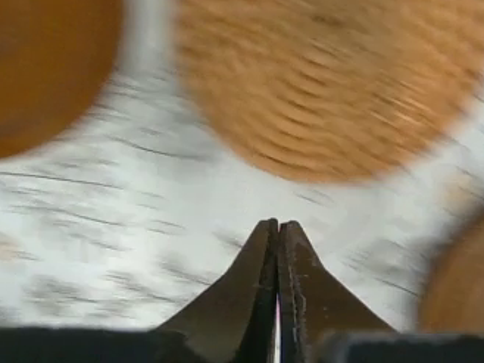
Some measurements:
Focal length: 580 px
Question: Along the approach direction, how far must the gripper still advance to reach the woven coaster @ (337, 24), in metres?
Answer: ~0.072 m

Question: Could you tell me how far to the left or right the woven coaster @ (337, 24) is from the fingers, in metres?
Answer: 0.018 m to the right

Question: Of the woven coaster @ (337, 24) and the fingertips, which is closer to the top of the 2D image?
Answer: the woven coaster @ (337, 24)

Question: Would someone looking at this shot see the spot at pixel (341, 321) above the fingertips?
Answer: no

